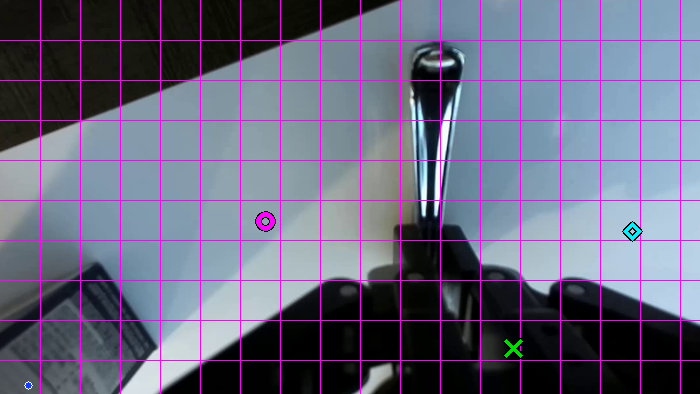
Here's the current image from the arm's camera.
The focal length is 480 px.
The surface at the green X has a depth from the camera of 101 millimeters.
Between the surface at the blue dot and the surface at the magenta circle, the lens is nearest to the surface at the blue dot.
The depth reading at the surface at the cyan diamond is 174 millimeters.
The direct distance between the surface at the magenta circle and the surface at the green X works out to 106 millimeters.
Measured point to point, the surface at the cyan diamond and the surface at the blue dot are 204 millimeters apart.
